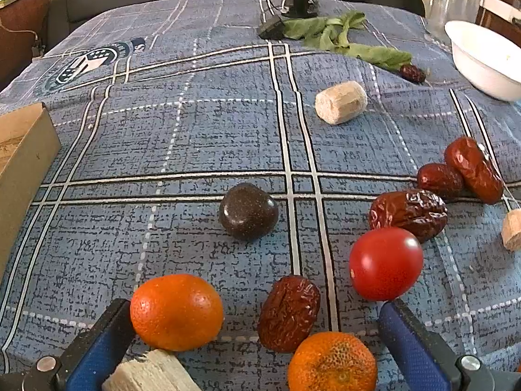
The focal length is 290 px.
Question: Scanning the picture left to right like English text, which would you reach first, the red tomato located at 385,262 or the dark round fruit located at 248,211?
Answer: the dark round fruit

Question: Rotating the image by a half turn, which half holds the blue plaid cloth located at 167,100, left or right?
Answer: right

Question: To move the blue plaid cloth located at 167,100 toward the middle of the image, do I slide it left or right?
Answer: right

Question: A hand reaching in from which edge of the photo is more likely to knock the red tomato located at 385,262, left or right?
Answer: right

